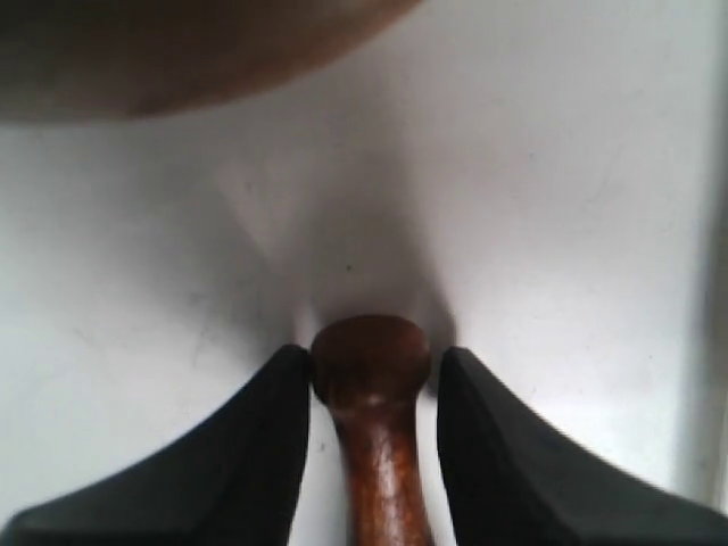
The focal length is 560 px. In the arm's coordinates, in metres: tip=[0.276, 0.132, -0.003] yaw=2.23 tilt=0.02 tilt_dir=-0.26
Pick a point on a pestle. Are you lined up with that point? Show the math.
Pestle: at (374, 358)
Where the gripper would land: (370, 408)
Offset right in the picture ≈ 0.000 m
Offset up in the picture ≈ 0.015 m
Picture right, in the arm's axes = (cos(yaw), sin(yaw)) = (cos(2.23), sin(2.23)) = (-0.612, 0.790)
Picture up, in the arm's axes = (-sin(yaw), cos(yaw)) = (-0.790, -0.612)
Move = offset right * picture right + offset up * picture up = 0.000 * (-0.612, 0.790) + 0.015 * (-0.790, -0.612) = (-0.012, -0.009) m
Goal = tip + move = (0.276, 0.132) + (-0.012, -0.009) = (0.264, 0.123) m
Length of the move = sqrt((-0.012)^2 + (-0.009)^2) = 0.015 m
Lined up (within 0.02 m)? 0.015 < 0.02, so yes
